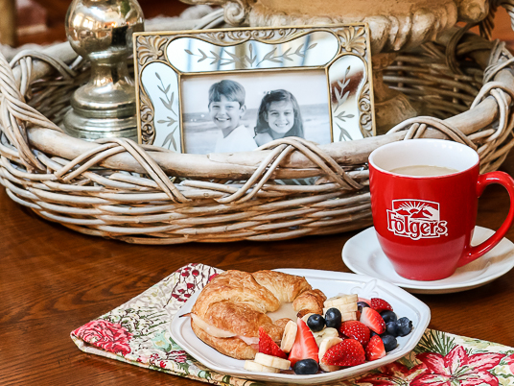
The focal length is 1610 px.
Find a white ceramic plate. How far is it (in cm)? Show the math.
Pixel: (329, 290)
Edges: (185, 349), (429, 309)
Size in the image = sqrt((429 - 185)^2 + (349 - 309)^2) = 247 px
True size ≈ 19.7 cm
Distance from the camera = focal length * true size / size in the image = 1610 * 19.7 / 247 = 128.4 cm
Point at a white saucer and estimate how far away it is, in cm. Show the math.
Pixel: (462, 277)
Edges: (341, 257), (512, 267)
Size in the image = sqrt((512 - 341)^2 + (267 - 257)^2) = 171 px
True size ≈ 14.5 cm
Distance from the camera = focal length * true size / size in the image = 1610 * 14.5 / 171 = 136.5 cm
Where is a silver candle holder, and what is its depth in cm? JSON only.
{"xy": [102, 32], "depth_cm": 157.8}
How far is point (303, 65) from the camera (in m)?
1.502
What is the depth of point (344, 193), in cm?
143.1
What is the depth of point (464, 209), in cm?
133.8
